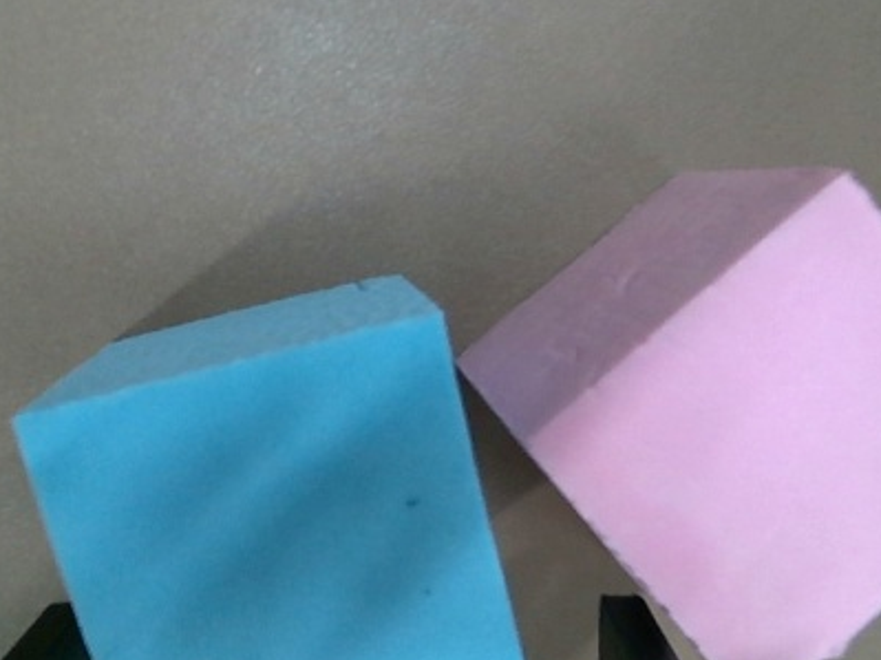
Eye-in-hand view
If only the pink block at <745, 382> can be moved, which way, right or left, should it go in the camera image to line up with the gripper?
Left
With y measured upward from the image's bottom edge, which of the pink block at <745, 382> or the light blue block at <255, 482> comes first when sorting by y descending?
The pink block
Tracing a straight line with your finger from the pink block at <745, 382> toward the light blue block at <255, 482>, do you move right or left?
Left
